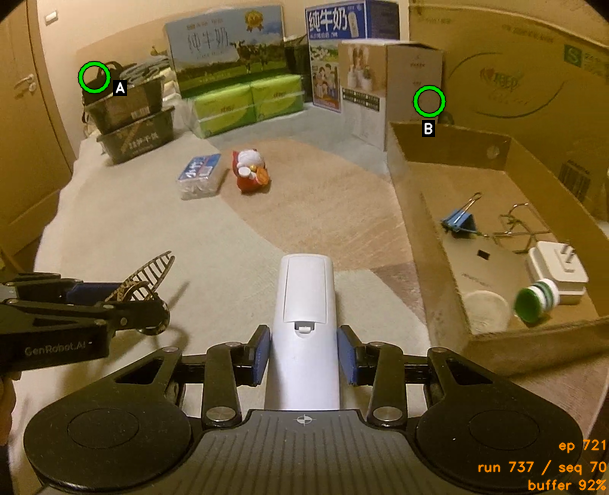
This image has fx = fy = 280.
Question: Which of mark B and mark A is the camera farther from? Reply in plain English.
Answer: As for mark B and mark A, the farther away is mark A.

